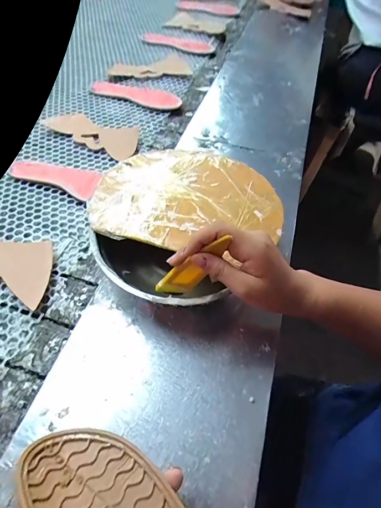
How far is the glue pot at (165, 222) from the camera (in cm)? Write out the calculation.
Opposite edges: (88, 220), (284, 220)
Real size ≈ 26.5 cm
Size in pixels = 284 − 88 = 196 px
Focal length ≈ 330 px
Depth = focal length × real size ÷ size in pixels = 330 × 26.5 ÷ 196 = 44.6 cm
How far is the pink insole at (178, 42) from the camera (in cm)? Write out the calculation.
Opposite edges: (141, 38), (215, 49)
Real size ≈ 21.8 cm
Size in pixels = √((215 − 141)² + (49 − 38)²) = 75 px
Depth = focal length × real size ÷ size in pixels = 330 × 21.8 ÷ 75 = 95.9 cm
